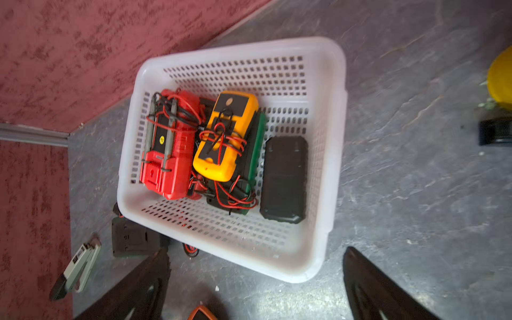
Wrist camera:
1. Give me the side offset to the white perforated basket at 292,71, measured from the fingertips. Measure in millimeters. Use a full sentence.
Centering the tool tip on the white perforated basket at 292,71 calls for a sideways translation of 53 mm right.
2. how far the yellow multimeter at 235,108 from gripper fingers
Measure in millimeters. Use a full sentence.
The straight-line distance between the gripper tips and the yellow multimeter at 235,108 is 226 mm.
3. what depth is the white perforated basket at 292,71 at
Measure in millimeters. Use a full sentence.
From where the picture was taken, the white perforated basket at 292,71 is about 255 mm away.
